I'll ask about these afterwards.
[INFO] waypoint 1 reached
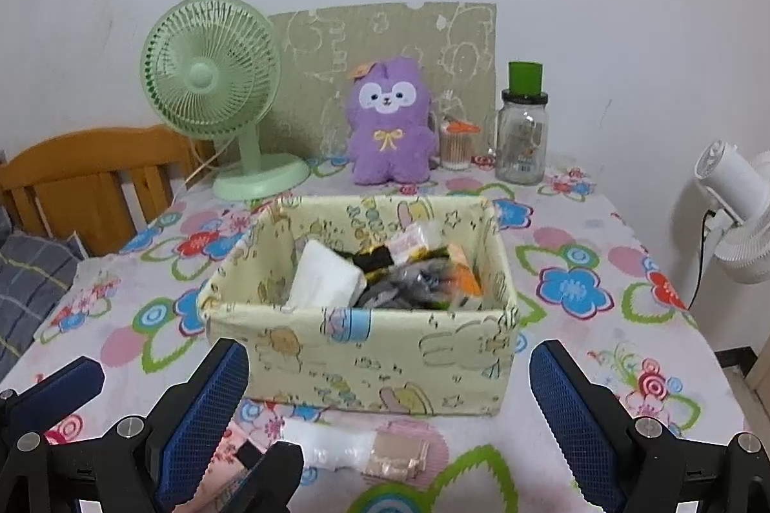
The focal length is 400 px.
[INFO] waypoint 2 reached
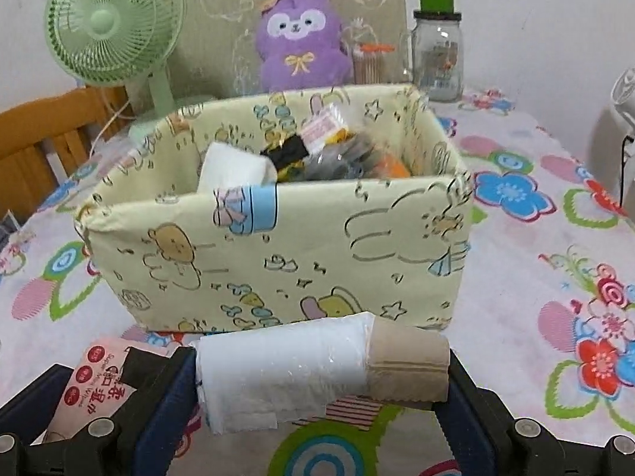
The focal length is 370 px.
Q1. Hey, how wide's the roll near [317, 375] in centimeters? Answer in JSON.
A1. {"value_cm": 2.7}

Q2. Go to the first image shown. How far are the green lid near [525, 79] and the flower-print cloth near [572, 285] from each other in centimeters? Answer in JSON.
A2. {"value_cm": 31.1}

